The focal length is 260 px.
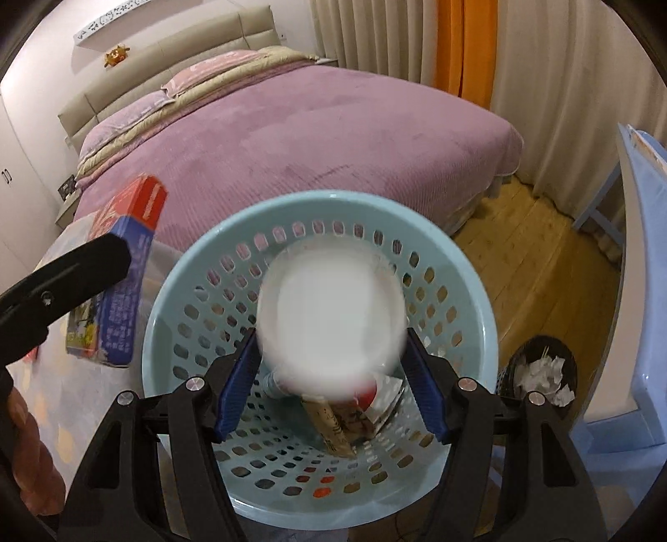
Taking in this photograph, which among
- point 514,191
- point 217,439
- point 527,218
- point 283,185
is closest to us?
point 217,439

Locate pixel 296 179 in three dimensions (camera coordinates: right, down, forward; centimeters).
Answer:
(-8.2, -20.1, 53.8)

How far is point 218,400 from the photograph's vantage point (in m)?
0.07

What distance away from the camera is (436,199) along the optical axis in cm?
59.8

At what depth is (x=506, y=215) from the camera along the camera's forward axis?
107.8cm

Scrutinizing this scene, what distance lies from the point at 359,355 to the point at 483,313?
107 millimetres

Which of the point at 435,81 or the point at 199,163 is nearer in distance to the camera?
the point at 199,163

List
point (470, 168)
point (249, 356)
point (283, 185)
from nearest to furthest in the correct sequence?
point (249, 356) < point (283, 185) < point (470, 168)

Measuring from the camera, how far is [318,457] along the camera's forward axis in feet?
0.69

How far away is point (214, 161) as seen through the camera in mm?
653

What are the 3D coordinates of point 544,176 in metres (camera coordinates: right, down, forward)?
(1.204, -0.540, 1.024)

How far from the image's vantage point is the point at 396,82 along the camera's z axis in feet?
2.96

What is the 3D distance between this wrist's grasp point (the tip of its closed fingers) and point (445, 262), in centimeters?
10.9

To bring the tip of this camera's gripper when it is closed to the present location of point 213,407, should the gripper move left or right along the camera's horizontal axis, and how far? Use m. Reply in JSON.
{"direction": "left", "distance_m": 0.039}

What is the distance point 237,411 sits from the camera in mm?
79

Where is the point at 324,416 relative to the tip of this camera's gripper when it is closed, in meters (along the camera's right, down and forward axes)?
(-0.010, 0.104, 0.093)

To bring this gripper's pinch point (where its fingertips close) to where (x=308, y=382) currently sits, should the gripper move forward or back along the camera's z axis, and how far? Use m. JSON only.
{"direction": "back", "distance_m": 0.036}

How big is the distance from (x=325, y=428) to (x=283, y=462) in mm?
56

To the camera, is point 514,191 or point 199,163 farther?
point 514,191

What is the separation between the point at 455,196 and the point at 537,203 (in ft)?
3.13

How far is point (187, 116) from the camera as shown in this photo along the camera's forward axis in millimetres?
1050

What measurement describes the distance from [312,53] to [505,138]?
2129 millimetres

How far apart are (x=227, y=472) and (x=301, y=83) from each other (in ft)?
4.58

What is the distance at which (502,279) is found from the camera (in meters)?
0.89

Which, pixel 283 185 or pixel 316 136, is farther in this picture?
pixel 316 136

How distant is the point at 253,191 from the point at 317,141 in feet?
0.77

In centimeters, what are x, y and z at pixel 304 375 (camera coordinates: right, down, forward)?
(-1.1, 4.1, 9.4)
